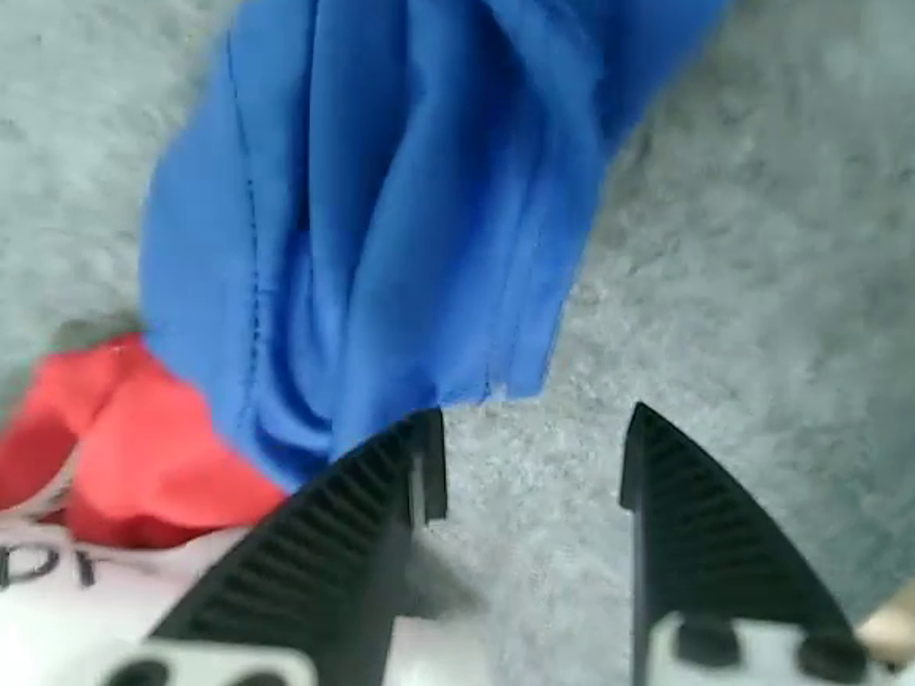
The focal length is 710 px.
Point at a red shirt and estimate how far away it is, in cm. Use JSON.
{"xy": [112, 451], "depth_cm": 17.4}
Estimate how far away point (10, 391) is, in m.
0.210
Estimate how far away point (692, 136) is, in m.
0.173
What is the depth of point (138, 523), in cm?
18.1
